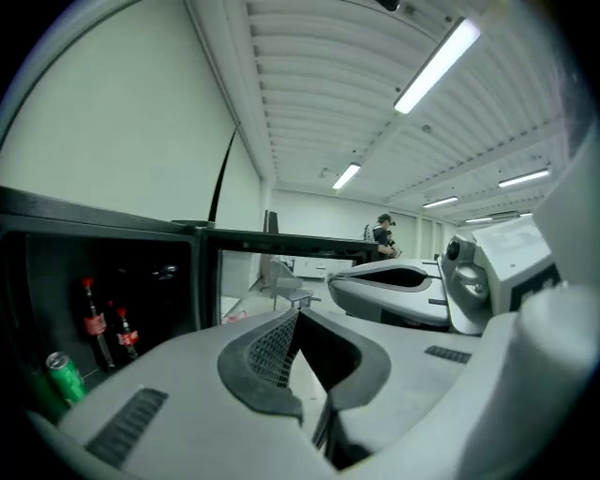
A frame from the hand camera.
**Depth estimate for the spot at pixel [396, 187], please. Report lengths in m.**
Measured from the camera, the spot at pixel [396, 187] is 3.59m away.

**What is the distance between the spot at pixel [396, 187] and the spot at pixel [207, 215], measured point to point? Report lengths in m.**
The Euclidean distance from the spot at pixel [396, 187] to the spot at pixel [207, 215] measures 4.65m.

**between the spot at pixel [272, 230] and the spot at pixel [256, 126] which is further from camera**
Checking the spot at pixel [272, 230] against the spot at pixel [256, 126], the farther from the camera turns out to be the spot at pixel [272, 230].

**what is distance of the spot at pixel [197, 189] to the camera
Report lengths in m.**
The scene depth at the spot at pixel [197, 189] is 1.16m.

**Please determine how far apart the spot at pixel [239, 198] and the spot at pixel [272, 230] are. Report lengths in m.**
Straight-line distance, the spot at pixel [239, 198] to the spot at pixel [272, 230]: 1.38m.

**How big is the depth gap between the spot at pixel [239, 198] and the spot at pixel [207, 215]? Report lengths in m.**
From the viewpoint, the spot at pixel [239, 198] is farther than the spot at pixel [207, 215] by approximately 0.77m.

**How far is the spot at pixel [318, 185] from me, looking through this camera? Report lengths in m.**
The camera sees the spot at pixel [318, 185] at a depth of 4.31m.

